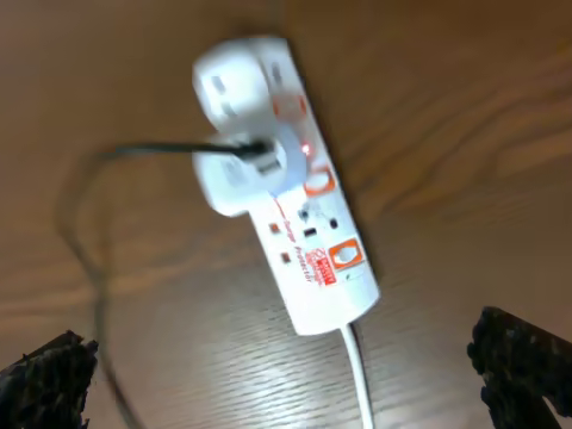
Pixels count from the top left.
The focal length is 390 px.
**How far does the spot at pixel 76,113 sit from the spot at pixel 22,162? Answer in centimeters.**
approx. 6.9 cm

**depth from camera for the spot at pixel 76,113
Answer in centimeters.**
approx. 31.5 cm

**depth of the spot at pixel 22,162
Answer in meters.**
approx. 0.326 m

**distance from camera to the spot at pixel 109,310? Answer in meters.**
approx. 0.329 m

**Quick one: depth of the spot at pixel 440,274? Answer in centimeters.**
approx. 29.4 cm

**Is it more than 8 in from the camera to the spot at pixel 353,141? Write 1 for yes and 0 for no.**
1

